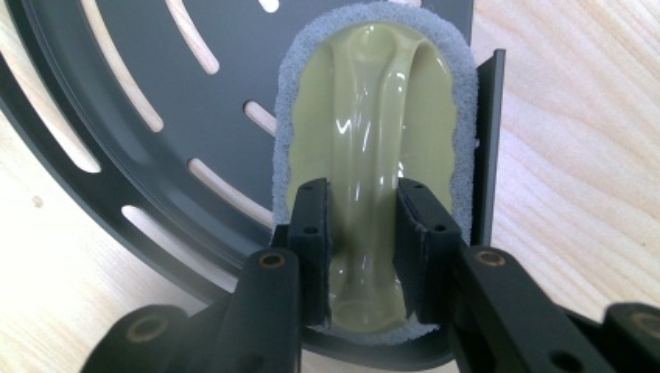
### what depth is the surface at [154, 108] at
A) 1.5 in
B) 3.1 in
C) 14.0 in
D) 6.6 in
D

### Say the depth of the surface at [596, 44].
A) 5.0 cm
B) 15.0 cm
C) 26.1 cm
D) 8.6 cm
B

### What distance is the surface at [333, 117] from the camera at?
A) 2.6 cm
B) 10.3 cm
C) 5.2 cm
B

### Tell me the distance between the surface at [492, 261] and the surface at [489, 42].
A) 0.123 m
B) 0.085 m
A

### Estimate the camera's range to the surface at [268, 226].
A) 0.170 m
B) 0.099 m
A

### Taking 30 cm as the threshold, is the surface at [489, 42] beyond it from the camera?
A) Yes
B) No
B

